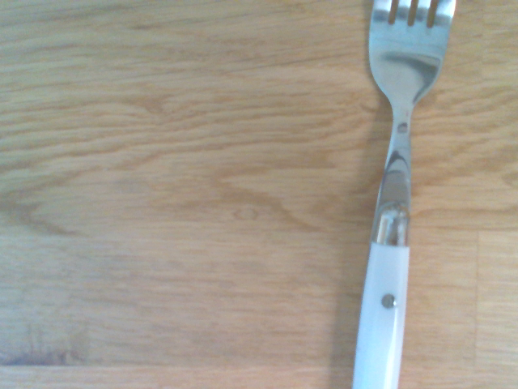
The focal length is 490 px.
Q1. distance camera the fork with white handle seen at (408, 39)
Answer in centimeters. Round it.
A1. 18 cm.

